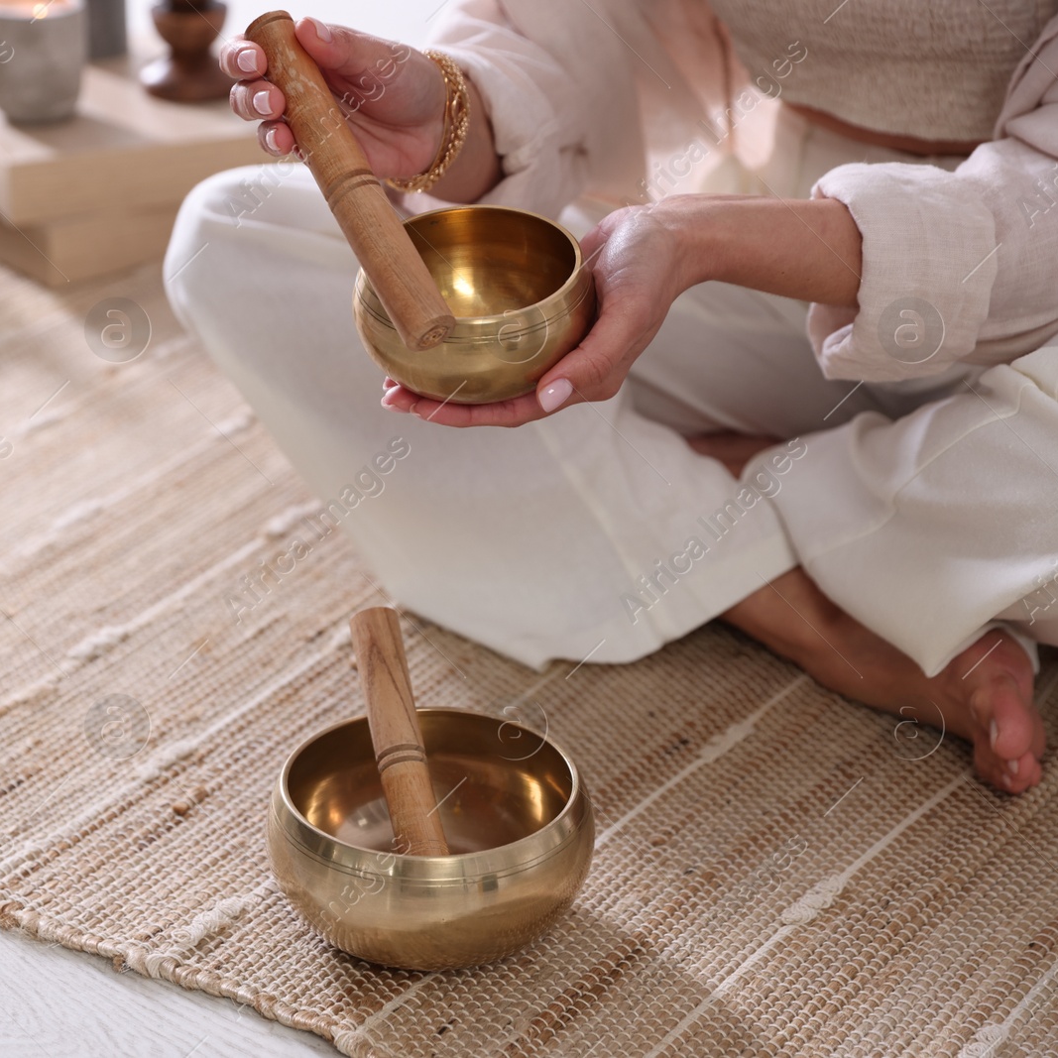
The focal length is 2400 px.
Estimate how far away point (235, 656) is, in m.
1.25
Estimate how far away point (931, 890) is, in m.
1.09
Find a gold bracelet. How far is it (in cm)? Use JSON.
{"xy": [450, 126], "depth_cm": 116.1}
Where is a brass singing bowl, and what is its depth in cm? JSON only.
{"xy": [480, 827], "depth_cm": 107.2}
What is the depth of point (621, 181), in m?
1.30
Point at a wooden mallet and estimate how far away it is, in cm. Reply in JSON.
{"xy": [353, 185], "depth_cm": 100.3}
